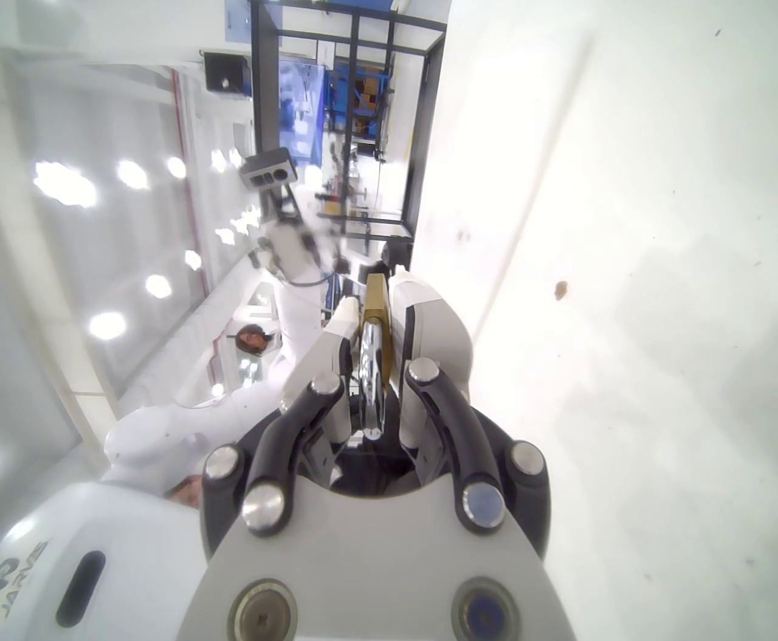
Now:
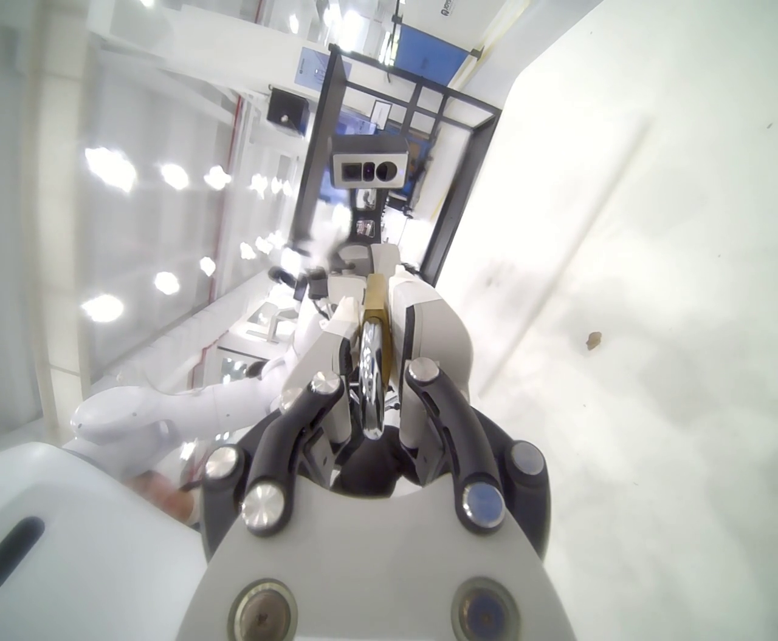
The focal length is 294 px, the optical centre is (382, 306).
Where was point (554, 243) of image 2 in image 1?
[514, 187]
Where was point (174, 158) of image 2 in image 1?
[125, 156]
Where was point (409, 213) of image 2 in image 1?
[381, 157]
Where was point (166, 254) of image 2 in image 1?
[149, 256]
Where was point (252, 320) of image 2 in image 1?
[252, 302]
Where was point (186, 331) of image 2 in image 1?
[192, 328]
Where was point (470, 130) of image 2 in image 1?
[424, 54]
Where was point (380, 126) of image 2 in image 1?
[329, 66]
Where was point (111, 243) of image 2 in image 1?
[91, 260]
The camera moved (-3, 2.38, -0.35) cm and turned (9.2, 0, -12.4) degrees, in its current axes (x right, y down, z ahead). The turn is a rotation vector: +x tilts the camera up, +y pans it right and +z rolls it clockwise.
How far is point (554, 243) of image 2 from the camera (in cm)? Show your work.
Match in image 1: (514, 187)
Lens distortion: small
Without the rotation = (514, 187) rotated by (-9.2, 0, 12.4) degrees = (525, 268)
Parallax in x = 525 - 554 = -29 px
Pixels from centre = 525 - 382 = 143 px
Depth = (focal length * move right - pixels from centre * move ahead) / parallax = (294 * (-3) - 143 * (-0.35)) / (-29) = (-882 - (-50.05)) / (-29) = -831.95 / (-29) = 28.7 cm
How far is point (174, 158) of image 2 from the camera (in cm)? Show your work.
Match in image 1: (125, 156)
Lens distortion: too large to triangulate
Estimated depth: about 392.6 cm
